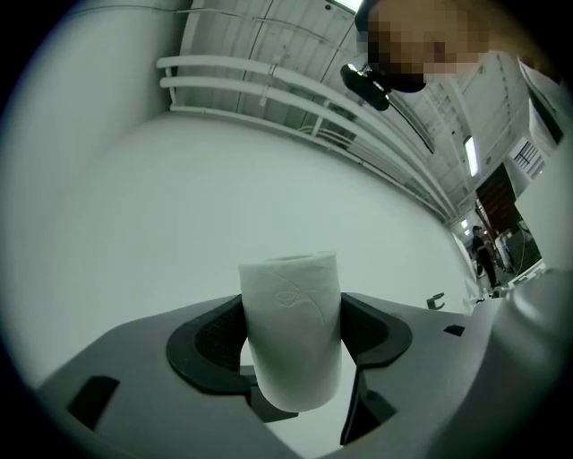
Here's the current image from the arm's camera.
Using depth, how far is point column 180, row 274 from the roll at pixel column 291, row 327? Reply in plain English.
Estimated: 37.2 centimeters.
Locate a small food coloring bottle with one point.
I can't spot any small food coloring bottle.
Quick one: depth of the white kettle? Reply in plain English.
I can't tell, because I don't see any white kettle.
